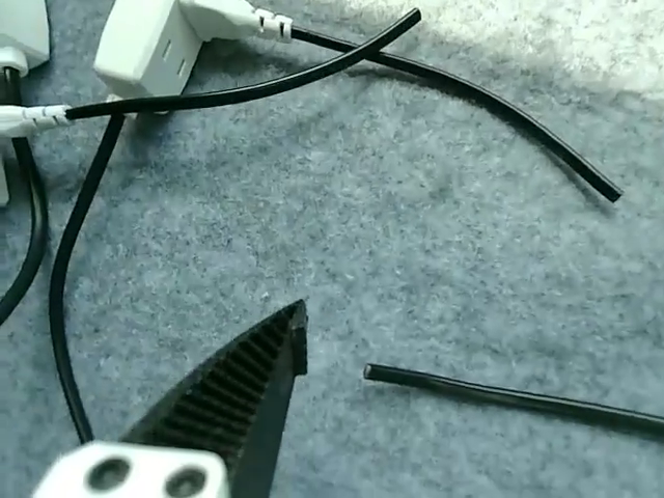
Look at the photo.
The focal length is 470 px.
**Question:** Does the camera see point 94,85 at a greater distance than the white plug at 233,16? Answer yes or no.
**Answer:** yes

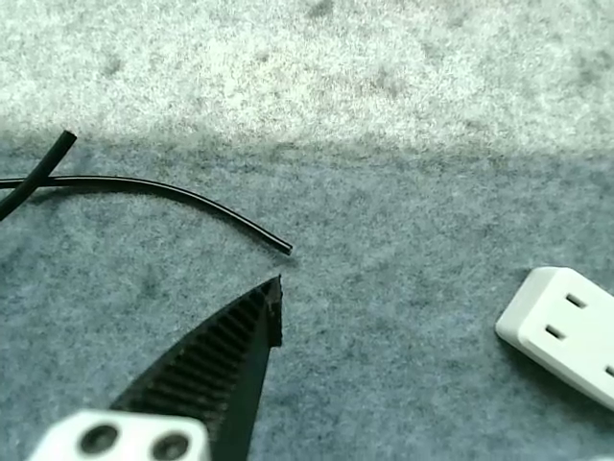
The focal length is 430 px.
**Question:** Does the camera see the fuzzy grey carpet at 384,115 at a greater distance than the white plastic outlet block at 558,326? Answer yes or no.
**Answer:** yes

